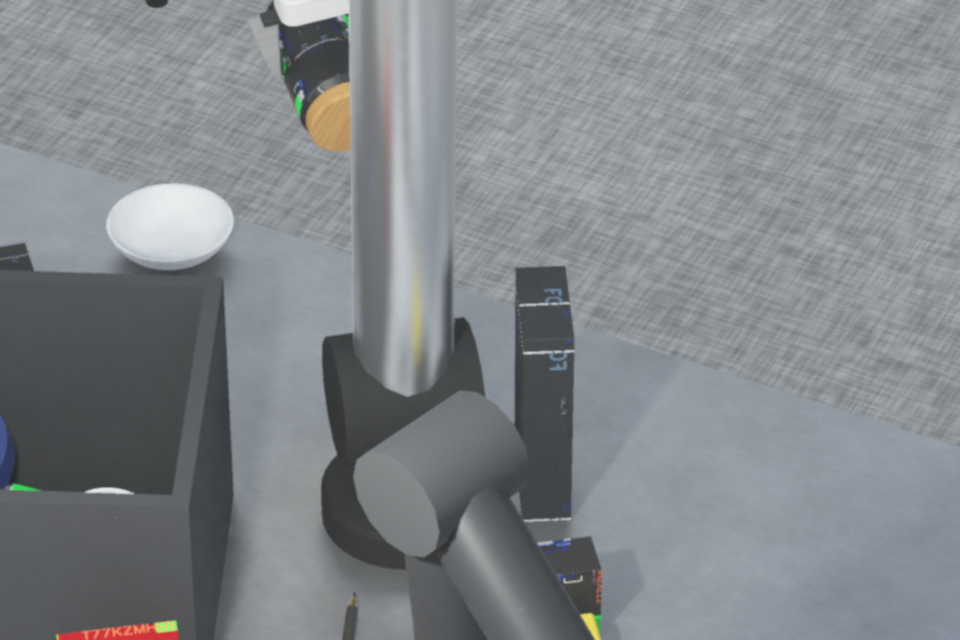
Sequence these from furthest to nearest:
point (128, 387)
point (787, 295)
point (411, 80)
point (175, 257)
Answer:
point (787, 295)
point (175, 257)
point (128, 387)
point (411, 80)

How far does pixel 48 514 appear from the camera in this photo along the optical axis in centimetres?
299.5

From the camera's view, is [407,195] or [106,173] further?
[106,173]

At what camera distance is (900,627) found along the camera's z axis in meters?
3.21

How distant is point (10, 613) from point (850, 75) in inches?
88.45

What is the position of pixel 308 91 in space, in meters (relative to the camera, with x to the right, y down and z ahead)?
(-0.135, -0.180, 3.338)

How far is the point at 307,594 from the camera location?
10.619 feet

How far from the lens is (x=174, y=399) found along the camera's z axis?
324.8 centimetres

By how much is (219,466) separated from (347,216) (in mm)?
1702

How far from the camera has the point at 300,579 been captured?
3250 millimetres

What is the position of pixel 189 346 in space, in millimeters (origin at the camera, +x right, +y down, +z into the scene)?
(-220, 20, 3213)

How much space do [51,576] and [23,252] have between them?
544mm

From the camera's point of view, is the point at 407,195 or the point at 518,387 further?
the point at 518,387

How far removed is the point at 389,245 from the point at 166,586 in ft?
0.97

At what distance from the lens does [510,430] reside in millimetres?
2638

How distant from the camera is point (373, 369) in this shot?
124.76 inches

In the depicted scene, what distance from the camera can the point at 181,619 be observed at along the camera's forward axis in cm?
305.4
